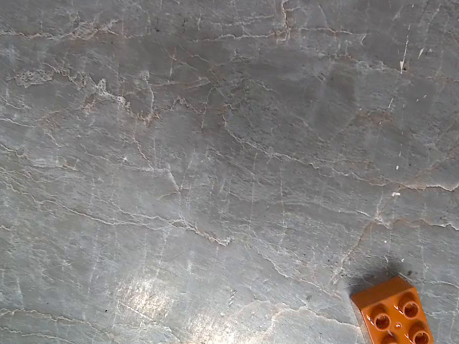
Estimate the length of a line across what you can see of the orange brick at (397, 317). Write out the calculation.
Actual size ≈ 3.1 cm
Edge pixels: (366, 331), (422, 307)
Size in the image = sqrt((422 - 366)^2 + (331 - 307)^2) = 61 px
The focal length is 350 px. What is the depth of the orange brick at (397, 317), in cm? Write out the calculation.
Distance = focal length * actual size / size in the image = 350 * 3.1 / 61 = 17.8 cm
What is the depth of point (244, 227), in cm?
20.1
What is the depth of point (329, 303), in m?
0.204
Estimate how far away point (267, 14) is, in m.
0.193
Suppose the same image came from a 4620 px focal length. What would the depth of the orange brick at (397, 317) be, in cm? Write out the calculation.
Distance = focal length * actual size / size in the image = 4620 * 3.1 / 61 = 234.8 cm
